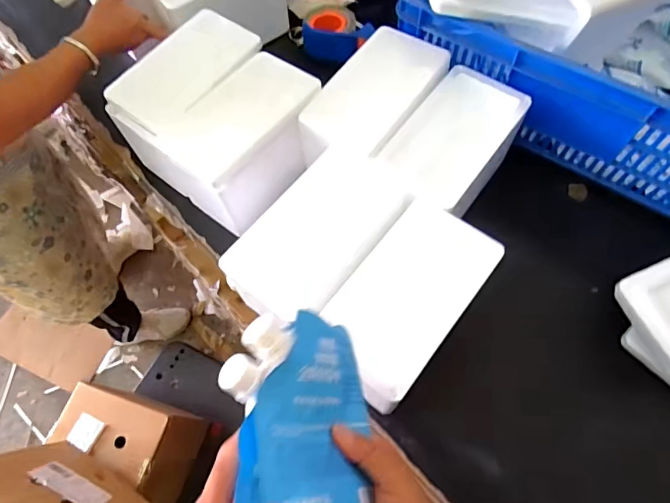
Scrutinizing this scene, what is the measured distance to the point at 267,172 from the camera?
0.638 m

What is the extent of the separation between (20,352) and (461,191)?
153.0 cm

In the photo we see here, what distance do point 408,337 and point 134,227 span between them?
53.30 inches

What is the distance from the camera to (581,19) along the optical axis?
0.562m

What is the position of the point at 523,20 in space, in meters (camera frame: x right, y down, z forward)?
(0.254, -0.310, 0.596)

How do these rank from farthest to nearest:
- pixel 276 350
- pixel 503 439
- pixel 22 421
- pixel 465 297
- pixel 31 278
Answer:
pixel 22 421
pixel 31 278
pixel 503 439
pixel 465 297
pixel 276 350

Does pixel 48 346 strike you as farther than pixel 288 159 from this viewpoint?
Yes

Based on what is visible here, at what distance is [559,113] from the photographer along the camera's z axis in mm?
644

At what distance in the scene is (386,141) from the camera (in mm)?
593

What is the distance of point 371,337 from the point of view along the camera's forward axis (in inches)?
19.32

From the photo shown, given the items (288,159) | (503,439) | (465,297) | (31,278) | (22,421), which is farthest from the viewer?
(22,421)

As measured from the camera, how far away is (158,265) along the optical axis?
1530 millimetres

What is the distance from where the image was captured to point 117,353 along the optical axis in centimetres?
141.6

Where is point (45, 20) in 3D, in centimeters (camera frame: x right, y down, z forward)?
(-60.3, -48.1, 91.1)

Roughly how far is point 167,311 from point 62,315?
407mm

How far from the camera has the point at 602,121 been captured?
610 mm

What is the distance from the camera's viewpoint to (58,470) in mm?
755

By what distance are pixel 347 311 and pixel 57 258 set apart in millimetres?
714

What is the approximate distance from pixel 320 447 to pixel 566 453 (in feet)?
1.277

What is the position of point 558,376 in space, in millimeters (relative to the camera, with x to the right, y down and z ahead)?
(294, 164, 580)

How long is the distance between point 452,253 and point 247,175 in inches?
11.51

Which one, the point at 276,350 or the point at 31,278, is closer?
the point at 276,350

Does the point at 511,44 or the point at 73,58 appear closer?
the point at 511,44
